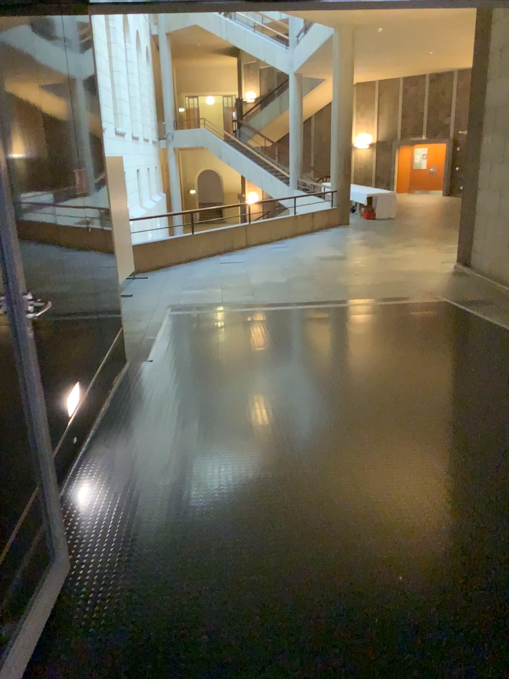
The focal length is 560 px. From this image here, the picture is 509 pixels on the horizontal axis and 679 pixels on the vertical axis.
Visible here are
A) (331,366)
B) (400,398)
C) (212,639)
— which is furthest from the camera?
(331,366)

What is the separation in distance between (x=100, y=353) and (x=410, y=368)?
2.37 metres

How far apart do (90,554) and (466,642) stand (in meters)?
1.44

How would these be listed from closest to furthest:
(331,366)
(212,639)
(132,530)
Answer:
(212,639) < (132,530) < (331,366)

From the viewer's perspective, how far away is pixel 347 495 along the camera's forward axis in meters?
2.68

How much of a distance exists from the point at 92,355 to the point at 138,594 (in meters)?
2.30

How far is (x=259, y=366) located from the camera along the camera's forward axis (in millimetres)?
4656

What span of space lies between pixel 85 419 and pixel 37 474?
138cm

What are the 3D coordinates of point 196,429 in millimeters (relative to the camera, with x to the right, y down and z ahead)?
(-358, 610, 3525)

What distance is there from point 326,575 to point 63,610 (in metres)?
0.96

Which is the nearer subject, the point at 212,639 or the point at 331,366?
the point at 212,639

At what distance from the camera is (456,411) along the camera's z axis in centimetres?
361

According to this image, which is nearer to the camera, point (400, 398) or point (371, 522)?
point (371, 522)

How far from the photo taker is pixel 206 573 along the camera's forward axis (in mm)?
2184

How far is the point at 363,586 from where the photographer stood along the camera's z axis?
2.09m

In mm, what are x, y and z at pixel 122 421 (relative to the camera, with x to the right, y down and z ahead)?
(-858, 585, 3682)

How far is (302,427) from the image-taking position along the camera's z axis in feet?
11.5

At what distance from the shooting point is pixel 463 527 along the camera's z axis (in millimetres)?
2418

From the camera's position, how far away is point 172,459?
3150 mm

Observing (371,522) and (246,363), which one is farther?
(246,363)

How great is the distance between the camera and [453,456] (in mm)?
3053

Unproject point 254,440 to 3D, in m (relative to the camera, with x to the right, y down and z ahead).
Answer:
(0.01, 0.64, 3.36)

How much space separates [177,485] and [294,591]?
3.15 feet
